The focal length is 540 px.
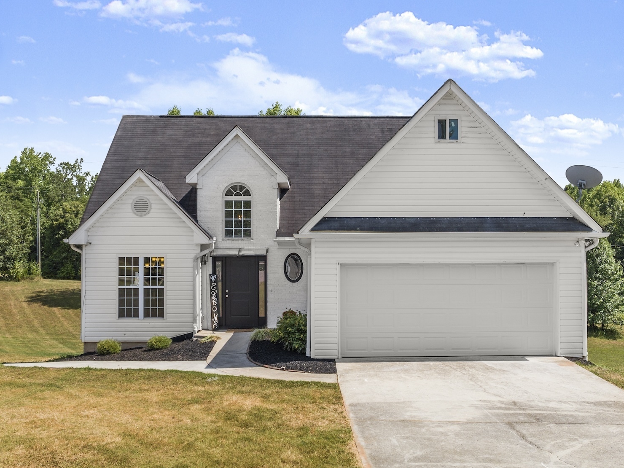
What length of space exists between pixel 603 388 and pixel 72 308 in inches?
1218

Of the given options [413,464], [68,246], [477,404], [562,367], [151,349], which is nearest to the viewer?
[413,464]

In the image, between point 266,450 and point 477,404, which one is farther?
point 477,404

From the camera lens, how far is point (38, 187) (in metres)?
65.3

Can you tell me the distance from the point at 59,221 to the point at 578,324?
47407 millimetres

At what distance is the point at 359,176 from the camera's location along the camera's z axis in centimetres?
1458

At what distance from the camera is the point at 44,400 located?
10.8 meters

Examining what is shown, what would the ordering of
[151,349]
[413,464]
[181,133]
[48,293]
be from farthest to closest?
[48,293] → [181,133] → [151,349] → [413,464]

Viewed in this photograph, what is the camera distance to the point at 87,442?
819cm

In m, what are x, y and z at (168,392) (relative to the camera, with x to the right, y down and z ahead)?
(-3.07, 3.38, 11.41)

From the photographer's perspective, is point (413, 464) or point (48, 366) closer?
point (413, 464)

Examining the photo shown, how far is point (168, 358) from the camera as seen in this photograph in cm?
1494

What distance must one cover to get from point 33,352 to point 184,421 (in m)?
15.8

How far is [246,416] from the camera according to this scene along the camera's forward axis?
9.53m

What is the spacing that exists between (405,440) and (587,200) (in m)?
49.7

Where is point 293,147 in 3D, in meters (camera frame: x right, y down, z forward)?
(-0.74, -3.49, 21.84)

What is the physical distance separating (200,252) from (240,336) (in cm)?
307

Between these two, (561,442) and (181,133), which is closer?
(561,442)

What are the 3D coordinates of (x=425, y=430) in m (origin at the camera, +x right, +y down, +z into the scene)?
(1.89, 3.28, 8.81)

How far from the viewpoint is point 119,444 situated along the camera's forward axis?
320 inches

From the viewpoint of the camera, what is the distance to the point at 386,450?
791 centimetres

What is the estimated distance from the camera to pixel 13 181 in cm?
6975

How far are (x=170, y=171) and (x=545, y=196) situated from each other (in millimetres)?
13389
